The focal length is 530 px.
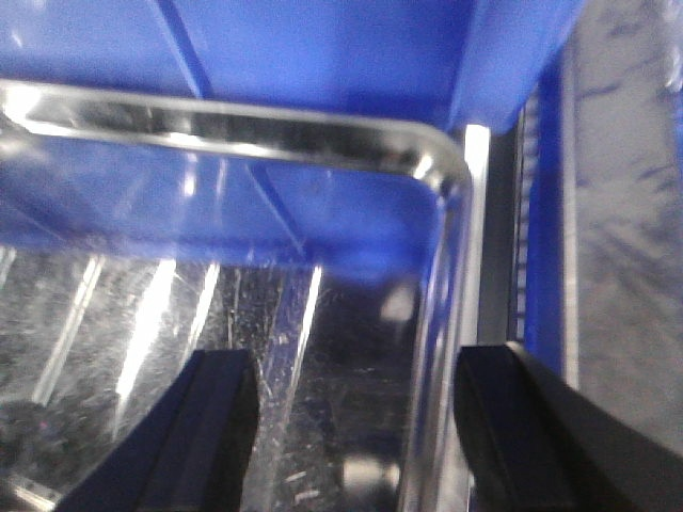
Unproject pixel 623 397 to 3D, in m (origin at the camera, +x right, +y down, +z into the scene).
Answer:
(0.082, 0.046, 0.157)

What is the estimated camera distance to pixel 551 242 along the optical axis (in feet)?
0.610

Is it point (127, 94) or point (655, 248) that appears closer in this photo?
point (655, 248)

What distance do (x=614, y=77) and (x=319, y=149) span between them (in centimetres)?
11.3

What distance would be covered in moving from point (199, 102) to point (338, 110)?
0.056 meters

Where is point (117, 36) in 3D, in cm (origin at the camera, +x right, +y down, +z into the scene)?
(-8.2, -7.5, 20.2)

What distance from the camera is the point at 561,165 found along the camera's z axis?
7.47 inches

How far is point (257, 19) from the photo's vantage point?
17.9 centimetres

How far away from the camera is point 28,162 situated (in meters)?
0.252

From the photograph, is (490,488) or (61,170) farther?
(61,170)

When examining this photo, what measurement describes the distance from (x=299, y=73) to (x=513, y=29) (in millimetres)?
76

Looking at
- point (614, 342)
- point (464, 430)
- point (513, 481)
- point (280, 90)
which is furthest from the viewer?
point (280, 90)

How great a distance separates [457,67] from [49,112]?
0.177 meters

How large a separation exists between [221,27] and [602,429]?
166 millimetres

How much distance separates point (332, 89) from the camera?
8.03 inches

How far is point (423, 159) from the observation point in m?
0.207

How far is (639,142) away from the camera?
7.35 inches

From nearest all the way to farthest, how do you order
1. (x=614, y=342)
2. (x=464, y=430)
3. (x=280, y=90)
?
(x=464, y=430), (x=614, y=342), (x=280, y=90)

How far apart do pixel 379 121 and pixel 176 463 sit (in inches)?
6.03

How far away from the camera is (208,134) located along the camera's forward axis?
0.227 meters

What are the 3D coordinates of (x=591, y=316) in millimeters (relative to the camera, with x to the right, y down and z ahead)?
(77, 24, 167)

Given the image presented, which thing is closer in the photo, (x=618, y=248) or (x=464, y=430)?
(x=464, y=430)

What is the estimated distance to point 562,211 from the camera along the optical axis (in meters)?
0.183
